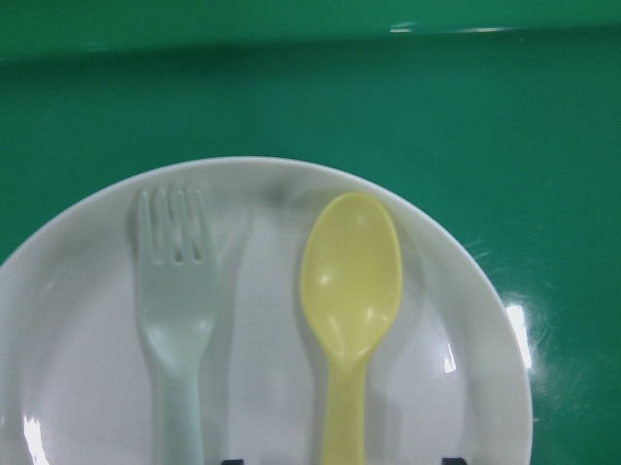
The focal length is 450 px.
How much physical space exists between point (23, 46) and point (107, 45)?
0.03m

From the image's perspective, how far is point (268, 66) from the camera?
0.15 m

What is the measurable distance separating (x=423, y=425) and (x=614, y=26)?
0.532 feet

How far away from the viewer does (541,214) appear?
0.549 feet

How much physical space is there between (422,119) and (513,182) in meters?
0.04

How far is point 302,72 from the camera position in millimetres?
153

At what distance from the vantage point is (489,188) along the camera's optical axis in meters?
0.16

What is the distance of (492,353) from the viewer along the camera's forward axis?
6.19 inches

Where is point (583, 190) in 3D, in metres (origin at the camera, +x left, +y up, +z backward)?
(-0.102, 0.017, -0.168)

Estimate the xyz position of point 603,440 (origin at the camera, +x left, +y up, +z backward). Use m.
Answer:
(-0.116, -0.082, -0.178)

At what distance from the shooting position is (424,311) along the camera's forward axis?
16.2cm

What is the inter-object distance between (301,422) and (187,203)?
8.7 centimetres

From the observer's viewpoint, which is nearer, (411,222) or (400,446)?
(411,222)

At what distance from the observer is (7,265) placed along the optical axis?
0.13m

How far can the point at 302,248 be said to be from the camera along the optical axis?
155mm

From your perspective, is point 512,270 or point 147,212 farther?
point 512,270

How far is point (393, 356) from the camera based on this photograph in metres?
0.16

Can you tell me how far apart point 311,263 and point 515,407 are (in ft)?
0.29

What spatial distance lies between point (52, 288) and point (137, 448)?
0.203 feet

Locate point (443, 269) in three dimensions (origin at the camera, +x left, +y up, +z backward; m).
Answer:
(-0.045, -0.012, -0.152)
